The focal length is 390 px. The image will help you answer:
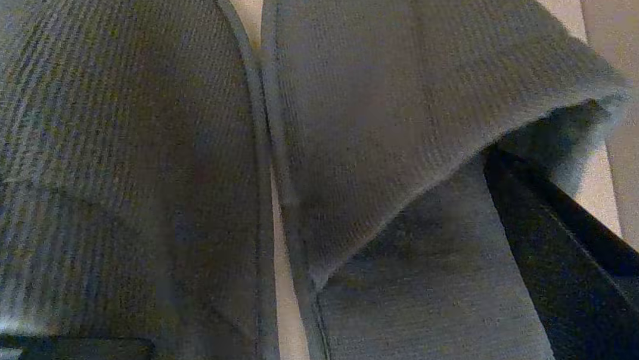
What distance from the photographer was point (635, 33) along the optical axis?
0.172 m

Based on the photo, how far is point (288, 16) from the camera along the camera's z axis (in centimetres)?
12.1

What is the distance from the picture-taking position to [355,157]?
0.103 m

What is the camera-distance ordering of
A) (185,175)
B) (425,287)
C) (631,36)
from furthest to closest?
(631,36)
(425,287)
(185,175)

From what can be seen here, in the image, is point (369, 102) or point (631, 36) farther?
point (631, 36)

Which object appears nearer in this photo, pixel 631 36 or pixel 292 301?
pixel 292 301

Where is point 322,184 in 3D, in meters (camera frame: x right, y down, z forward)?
(0.001, 0.001, 0.112)

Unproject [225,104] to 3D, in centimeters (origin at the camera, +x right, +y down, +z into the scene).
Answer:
(-2.9, -2.3, 11.5)

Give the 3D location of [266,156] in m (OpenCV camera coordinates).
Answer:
(-0.017, -0.008, 0.123)

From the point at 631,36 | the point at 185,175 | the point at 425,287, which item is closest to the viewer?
the point at 185,175

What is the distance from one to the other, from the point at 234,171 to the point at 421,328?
0.246 feet

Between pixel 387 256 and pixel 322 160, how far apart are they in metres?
0.039

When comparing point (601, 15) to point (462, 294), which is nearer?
point (462, 294)

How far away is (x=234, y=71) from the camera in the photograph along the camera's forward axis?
12.0 centimetres

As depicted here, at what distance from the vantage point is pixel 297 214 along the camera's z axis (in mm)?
122

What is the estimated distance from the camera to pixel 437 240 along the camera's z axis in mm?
122

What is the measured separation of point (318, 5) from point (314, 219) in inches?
2.58

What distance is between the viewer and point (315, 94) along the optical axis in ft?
0.376

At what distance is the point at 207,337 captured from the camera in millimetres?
102

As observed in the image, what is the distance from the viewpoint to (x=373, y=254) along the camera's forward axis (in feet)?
0.408

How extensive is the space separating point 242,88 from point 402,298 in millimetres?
83

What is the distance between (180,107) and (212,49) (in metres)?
0.023

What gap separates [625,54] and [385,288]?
15.8 cm
